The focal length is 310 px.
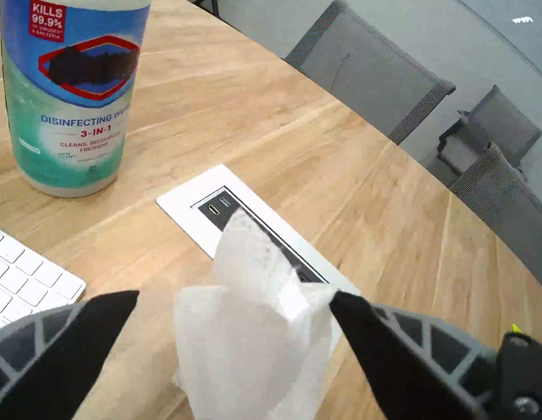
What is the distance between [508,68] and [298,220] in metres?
2.20

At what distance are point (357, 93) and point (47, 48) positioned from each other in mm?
860

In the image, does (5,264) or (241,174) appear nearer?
(5,264)

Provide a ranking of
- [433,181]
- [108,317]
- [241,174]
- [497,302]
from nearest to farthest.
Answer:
[108,317] → [241,174] → [497,302] → [433,181]

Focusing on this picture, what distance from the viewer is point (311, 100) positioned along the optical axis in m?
0.69

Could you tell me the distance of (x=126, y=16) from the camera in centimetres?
17.8

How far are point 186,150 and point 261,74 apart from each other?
1.163ft

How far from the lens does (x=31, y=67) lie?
16.9 cm

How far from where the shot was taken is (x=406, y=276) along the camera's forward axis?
0.45 m

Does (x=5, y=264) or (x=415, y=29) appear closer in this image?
(x=5, y=264)

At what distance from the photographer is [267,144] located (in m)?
0.49

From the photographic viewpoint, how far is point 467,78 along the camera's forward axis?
1916 mm

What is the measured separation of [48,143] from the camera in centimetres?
21.6

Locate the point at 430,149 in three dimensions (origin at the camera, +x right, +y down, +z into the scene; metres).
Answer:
(1.156, -0.440, 2.215)

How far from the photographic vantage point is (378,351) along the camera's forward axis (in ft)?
0.28

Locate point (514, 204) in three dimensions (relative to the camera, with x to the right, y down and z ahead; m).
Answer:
(0.617, -0.015, 0.735)

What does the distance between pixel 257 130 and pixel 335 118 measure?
0.836 feet

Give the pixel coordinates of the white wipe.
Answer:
(252, 351)
